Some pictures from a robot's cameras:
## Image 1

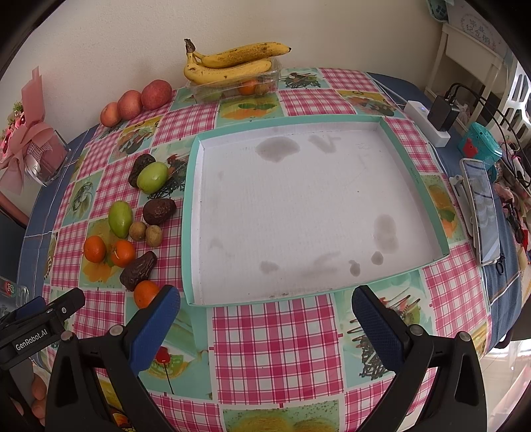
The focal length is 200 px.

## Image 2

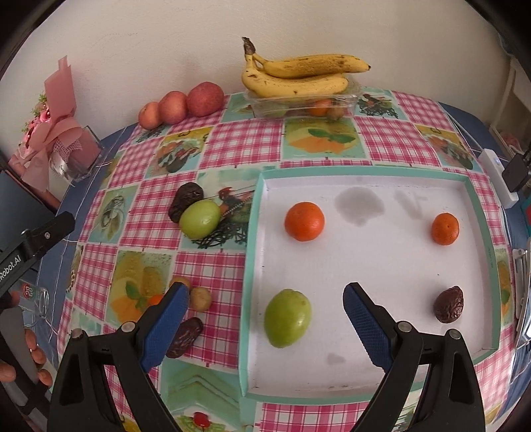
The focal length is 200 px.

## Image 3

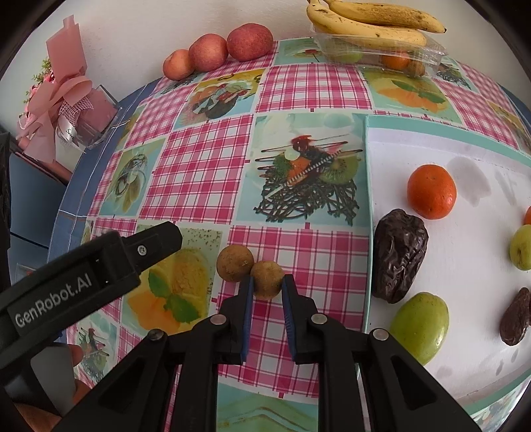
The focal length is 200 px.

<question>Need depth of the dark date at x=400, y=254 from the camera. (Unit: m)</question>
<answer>0.094 metres.</answer>
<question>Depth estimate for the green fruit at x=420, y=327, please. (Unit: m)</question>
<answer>0.073 metres.</answer>
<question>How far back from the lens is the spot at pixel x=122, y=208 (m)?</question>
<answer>0.218 metres.</answer>
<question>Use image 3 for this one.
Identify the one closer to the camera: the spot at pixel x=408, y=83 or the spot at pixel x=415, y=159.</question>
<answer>The spot at pixel x=415, y=159.</answer>
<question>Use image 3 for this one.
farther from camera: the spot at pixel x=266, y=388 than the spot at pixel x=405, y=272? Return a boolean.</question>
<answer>True</answer>
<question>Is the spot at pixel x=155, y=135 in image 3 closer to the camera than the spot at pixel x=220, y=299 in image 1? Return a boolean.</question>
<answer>False</answer>
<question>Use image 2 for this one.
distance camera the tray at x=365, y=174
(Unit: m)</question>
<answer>0.208 metres.</answer>
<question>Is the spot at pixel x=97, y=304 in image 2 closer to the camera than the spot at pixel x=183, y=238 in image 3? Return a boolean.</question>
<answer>False</answer>
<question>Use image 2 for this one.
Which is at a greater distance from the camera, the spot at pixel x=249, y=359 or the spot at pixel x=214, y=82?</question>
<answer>The spot at pixel x=214, y=82.</answer>
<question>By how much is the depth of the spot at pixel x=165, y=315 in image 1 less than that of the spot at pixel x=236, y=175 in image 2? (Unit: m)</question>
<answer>0.182 metres.</answer>
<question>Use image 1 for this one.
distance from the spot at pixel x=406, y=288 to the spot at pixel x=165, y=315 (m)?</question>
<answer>0.227 metres.</answer>
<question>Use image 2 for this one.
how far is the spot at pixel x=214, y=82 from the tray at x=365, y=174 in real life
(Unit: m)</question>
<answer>0.394 metres.</answer>
